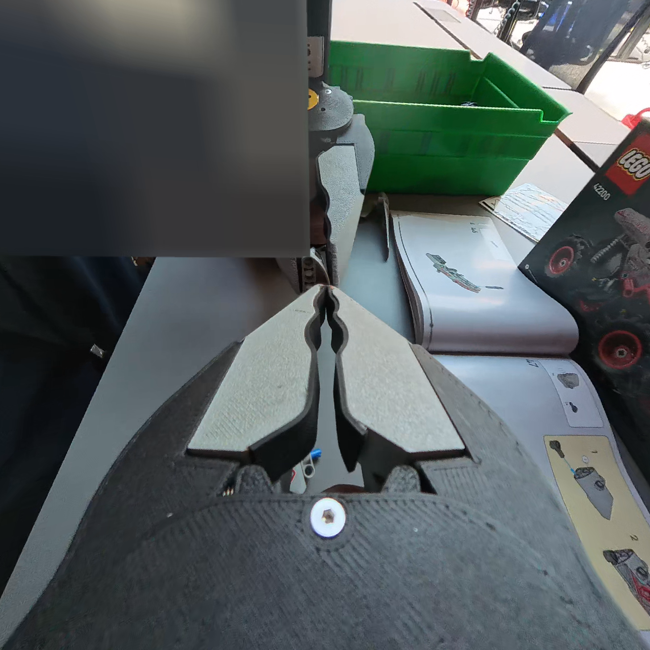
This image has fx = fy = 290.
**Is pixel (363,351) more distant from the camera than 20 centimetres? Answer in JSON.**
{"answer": false}

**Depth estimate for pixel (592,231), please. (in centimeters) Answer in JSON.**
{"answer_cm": 22.2}

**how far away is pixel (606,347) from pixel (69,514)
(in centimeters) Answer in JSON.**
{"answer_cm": 36.5}

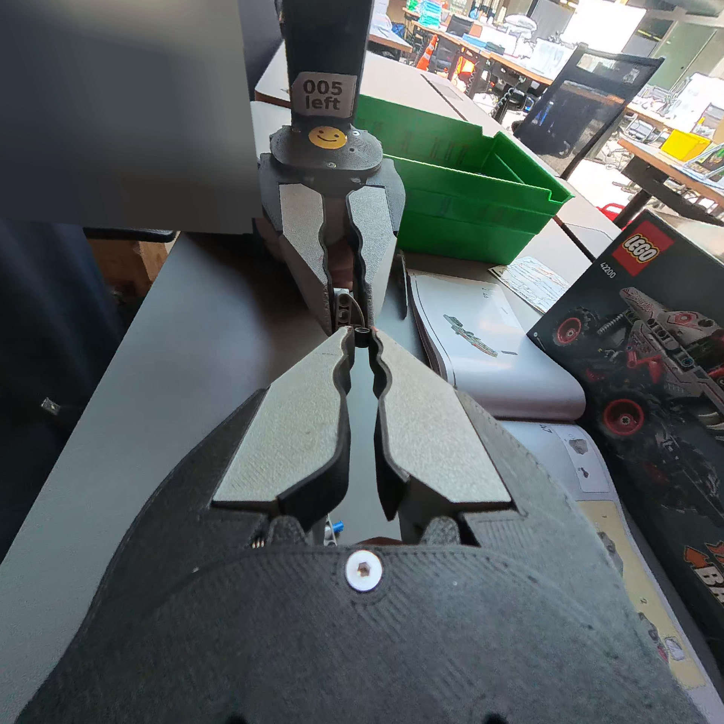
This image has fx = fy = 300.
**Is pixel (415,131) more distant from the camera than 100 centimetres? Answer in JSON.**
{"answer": false}

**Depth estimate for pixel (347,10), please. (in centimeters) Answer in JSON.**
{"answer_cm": 15.0}

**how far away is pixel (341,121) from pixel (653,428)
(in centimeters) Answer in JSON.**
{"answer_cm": 30.5}

